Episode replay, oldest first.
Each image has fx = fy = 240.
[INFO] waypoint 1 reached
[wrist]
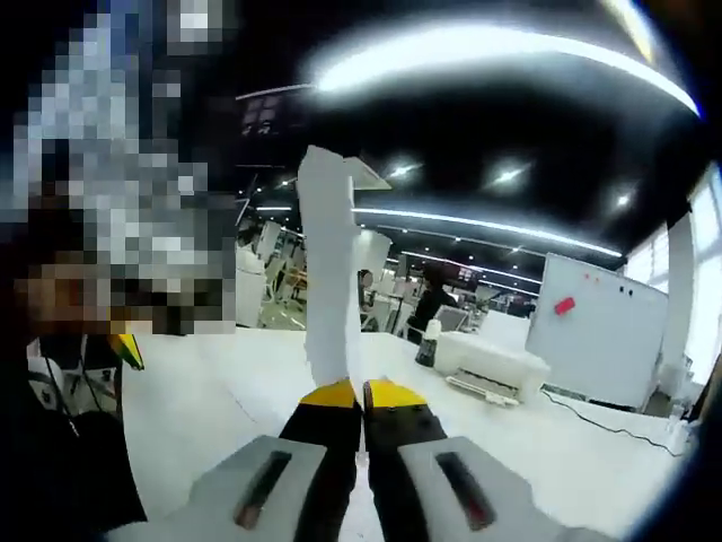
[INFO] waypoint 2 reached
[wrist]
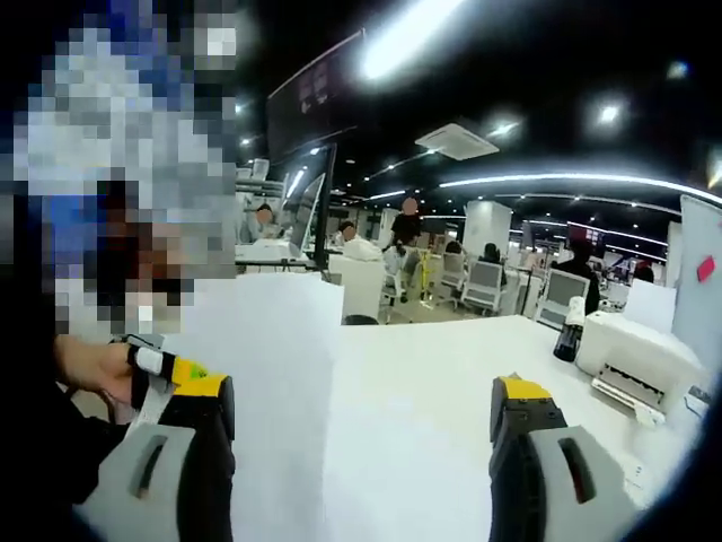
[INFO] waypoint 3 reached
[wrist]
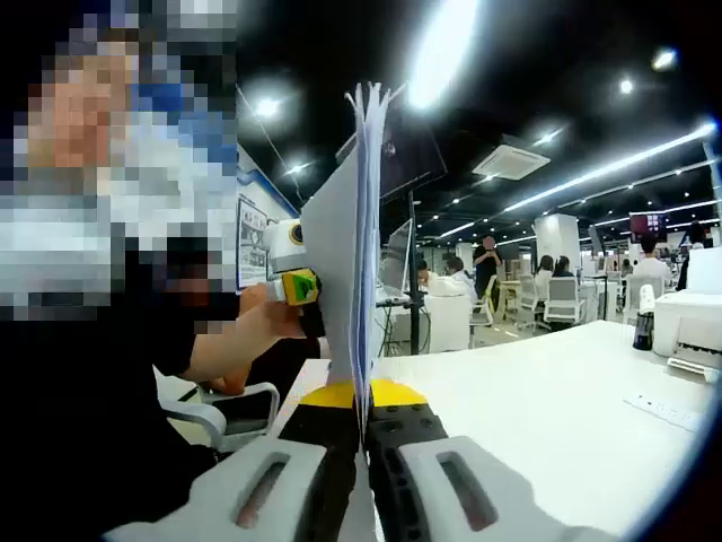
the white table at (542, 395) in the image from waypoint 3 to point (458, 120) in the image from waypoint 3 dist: 277.1 centimetres
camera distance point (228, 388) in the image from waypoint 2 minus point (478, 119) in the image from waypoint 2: -215.5 centimetres
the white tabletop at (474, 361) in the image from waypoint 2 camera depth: 45.8 centimetres
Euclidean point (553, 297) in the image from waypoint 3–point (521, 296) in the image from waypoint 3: 99.5 centimetres
